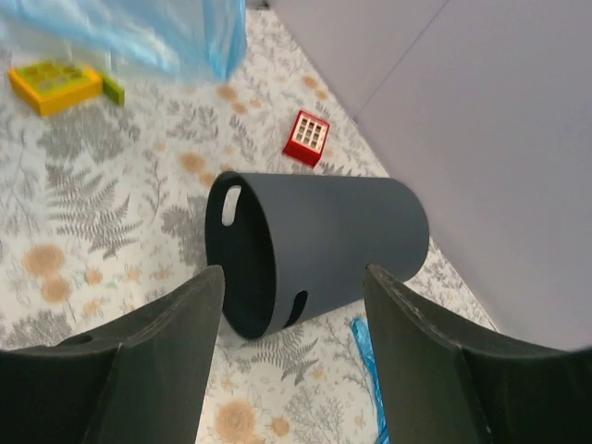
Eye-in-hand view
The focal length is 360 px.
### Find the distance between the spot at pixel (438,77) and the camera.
604 mm.

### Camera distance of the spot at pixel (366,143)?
741 mm.

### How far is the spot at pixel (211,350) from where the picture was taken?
130 mm.

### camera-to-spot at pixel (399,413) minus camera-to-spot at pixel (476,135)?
-481 mm.

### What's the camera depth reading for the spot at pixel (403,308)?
97 mm.

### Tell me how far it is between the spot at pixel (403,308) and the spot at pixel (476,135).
579 mm.

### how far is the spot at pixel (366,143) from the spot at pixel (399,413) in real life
685 mm.

